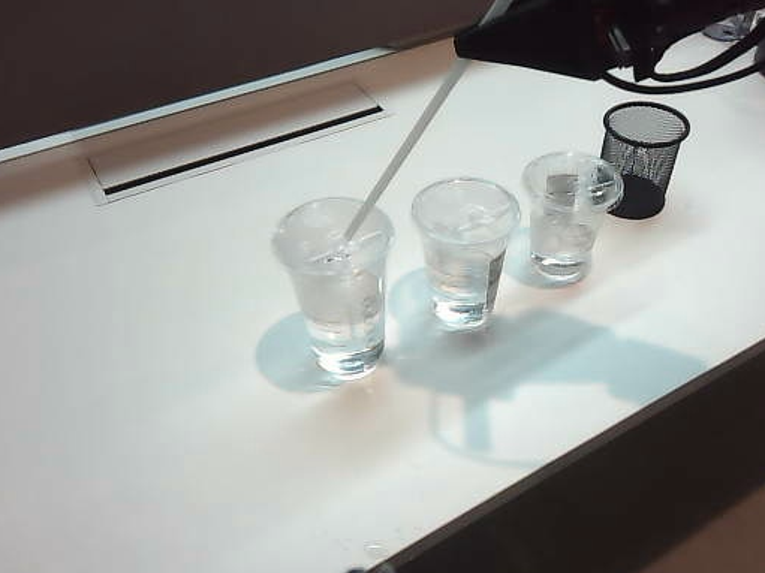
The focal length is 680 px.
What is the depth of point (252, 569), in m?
0.51
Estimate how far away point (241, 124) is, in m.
0.92
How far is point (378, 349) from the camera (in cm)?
62.3
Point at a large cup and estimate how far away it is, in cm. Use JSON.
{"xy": [336, 271], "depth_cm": 51.6}
